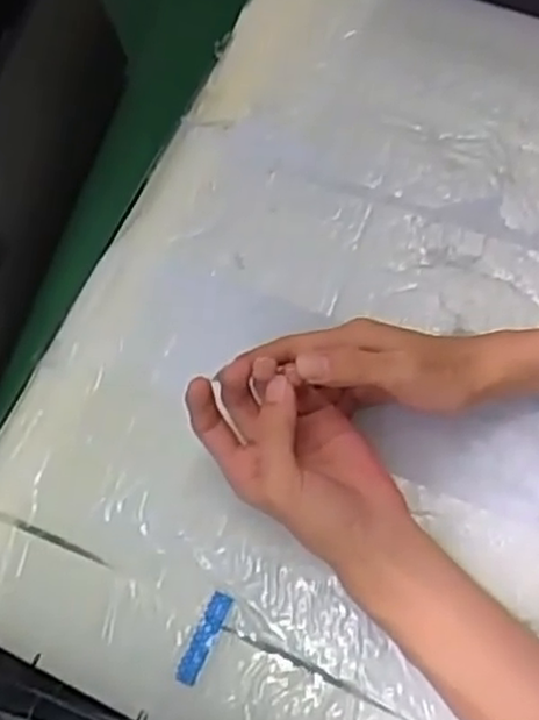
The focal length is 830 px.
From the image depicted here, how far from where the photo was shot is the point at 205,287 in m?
0.546

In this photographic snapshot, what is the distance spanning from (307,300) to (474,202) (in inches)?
5.17

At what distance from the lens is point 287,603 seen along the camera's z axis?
0.474 meters

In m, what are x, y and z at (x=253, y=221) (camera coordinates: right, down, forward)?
(-0.010, -0.092, 0.554)

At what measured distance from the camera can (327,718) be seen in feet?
1.476

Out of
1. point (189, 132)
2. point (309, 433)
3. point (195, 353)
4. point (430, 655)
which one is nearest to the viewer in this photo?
point (430, 655)

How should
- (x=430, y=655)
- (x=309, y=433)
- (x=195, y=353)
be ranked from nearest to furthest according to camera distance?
(x=430, y=655) < (x=309, y=433) < (x=195, y=353)

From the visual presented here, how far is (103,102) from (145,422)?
9.26 inches

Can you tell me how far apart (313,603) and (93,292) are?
0.242 meters

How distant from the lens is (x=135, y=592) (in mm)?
482

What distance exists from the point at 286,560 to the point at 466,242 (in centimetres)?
23.1

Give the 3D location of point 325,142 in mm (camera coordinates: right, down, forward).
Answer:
(39, -151, 570)

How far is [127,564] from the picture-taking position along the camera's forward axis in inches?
19.38

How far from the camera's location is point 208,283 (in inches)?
21.54

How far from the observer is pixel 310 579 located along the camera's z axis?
1.565 feet

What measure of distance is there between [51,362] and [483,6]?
39.6 cm

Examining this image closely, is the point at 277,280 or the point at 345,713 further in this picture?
the point at 277,280

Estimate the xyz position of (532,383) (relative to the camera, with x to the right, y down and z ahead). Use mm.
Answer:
(148, 13, 458)

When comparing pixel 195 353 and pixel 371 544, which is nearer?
pixel 371 544

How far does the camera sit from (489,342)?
45.8 cm

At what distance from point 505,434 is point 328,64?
0.296 metres

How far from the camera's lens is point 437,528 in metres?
0.479

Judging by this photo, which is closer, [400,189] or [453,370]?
[453,370]
